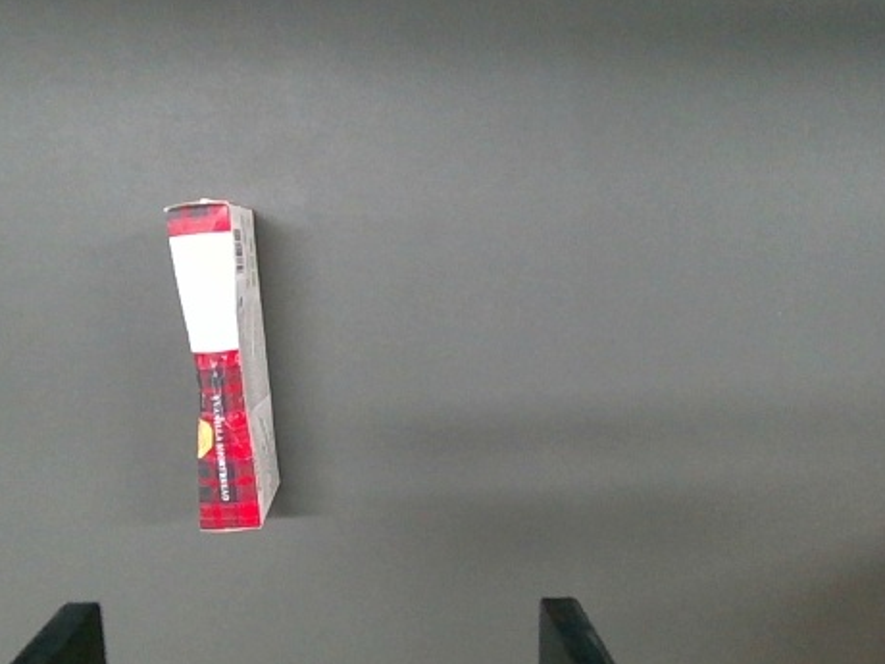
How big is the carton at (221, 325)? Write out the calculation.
Real size ≈ 21.5 cm
Endpoints: (207, 198), (244, 529)
Size in the image = sqrt((244 - 207)^2 + (529 - 198)^2) = 333 px
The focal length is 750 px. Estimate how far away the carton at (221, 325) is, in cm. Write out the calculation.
Depth = focal length * real size / size in the image = 750 * 21.5 / 333 = 48.4 cm
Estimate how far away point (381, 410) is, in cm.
55.5
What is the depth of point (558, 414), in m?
0.554
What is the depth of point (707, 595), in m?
0.581
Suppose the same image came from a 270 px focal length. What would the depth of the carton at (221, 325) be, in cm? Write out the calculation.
Depth = focal length * real size / size in the image = 270 * 21.5 / 333 = 17.4 cm
